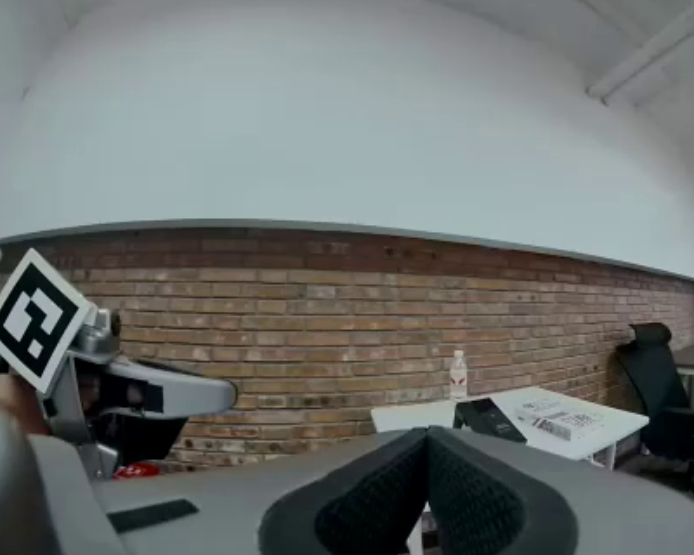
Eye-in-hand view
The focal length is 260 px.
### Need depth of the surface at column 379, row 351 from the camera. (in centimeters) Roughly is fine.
Maybe 101 centimeters.

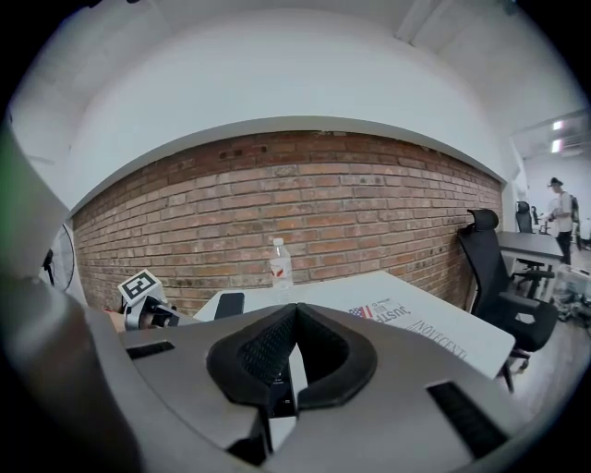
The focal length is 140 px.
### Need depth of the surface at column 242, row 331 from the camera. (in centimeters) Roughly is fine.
Maybe 6 centimeters.

